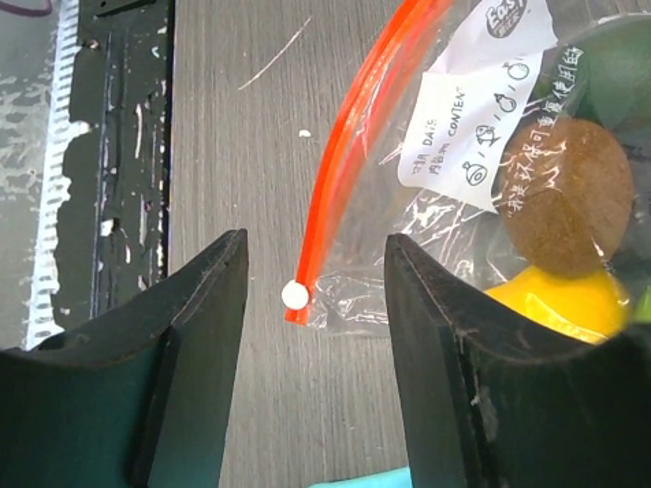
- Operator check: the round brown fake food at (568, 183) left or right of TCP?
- Right, I think.
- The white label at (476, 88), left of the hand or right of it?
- I'm going with right.
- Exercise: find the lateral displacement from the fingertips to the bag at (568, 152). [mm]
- For the bag at (568, 152): 106 millimetres right.
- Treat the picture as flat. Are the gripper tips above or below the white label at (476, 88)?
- The gripper tips appear below the white label at (476, 88) in the picture.
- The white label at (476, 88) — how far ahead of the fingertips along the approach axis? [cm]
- I'd say 10.4 centimetres.
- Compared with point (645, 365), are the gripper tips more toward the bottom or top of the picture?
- The gripper tips are nearer the top of the picture than point (645, 365).
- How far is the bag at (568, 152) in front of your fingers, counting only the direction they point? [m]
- Approx. 0.072 metres.
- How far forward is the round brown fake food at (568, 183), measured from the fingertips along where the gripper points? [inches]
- Roughly 2.4 inches.
